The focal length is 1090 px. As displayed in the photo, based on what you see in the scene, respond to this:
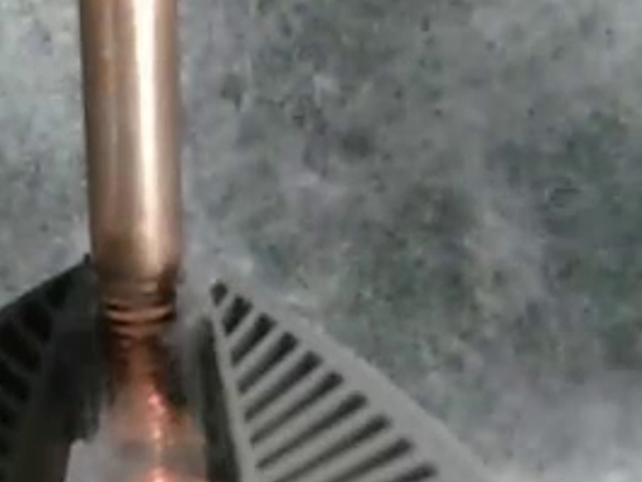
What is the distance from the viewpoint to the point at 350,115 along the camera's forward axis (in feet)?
0.49

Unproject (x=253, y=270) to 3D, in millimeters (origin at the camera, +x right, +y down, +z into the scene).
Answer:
(-9, 4, 152)

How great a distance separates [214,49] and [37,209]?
32mm

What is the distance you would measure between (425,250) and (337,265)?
0.040 feet

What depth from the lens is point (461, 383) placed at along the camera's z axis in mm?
160

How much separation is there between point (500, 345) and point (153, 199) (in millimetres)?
69

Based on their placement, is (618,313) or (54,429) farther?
(618,313)

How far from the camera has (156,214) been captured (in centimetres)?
10.9

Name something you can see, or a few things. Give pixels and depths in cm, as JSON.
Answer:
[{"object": "copper bolt", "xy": [132, 93], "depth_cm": 10.3}]

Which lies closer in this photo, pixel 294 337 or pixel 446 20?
pixel 294 337

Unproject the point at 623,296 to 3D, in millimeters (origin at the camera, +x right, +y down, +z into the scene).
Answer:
(42, 7, 162)

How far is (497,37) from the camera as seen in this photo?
152 millimetres

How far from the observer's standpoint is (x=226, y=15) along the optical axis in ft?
0.47

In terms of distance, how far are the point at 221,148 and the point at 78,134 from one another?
0.064 feet

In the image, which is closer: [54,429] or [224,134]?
[54,429]

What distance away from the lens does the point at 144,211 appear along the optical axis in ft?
0.35

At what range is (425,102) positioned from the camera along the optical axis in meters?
0.15

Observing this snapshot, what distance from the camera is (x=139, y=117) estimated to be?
10.4 cm
